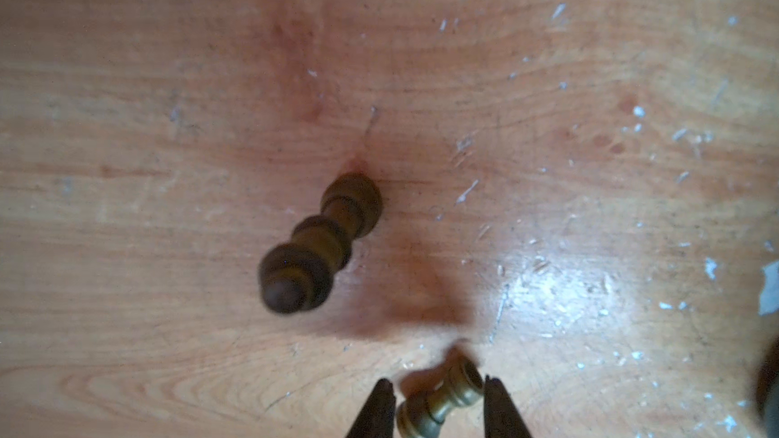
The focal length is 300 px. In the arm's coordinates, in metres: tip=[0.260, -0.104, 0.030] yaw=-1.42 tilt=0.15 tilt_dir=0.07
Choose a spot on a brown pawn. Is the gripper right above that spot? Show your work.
Brown pawn: pixel (420, 416)
Spot straight below the gripper: (432, 351)
Gap right in the picture: about -0.005 m
Gap up in the picture: about -0.017 m
Picture right, in the arm's axes = (cos(yaw), sin(yaw)) = (cos(-1.42), sin(-1.42)) = (0.150, -0.989)
Picture up, in the arm's axes = (-sin(yaw), cos(yaw)) = (0.989, 0.150)
Move = gap right * picture right + gap up * picture up = -0.005 * (0.150, -0.989) + (-0.017) * (0.989, 0.150) = (-0.018, 0.002) m
Goal = tip + move = (0.260, -0.104) + (-0.018, 0.002) = (0.242, -0.102) m
Distance to move = sqrt((-0.018)^2 + 0.002^2) = 0.018 m
Lined up (within 0.02 m)? 0.018 < 0.02, so yes
